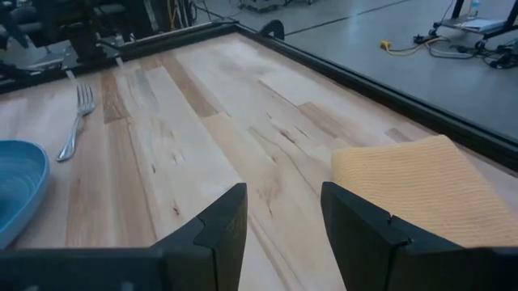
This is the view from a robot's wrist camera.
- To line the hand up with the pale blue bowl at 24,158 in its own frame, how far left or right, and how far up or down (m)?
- 0.305 m to the left, 0.072 m down
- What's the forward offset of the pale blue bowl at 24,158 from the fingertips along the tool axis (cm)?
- 20.3 cm
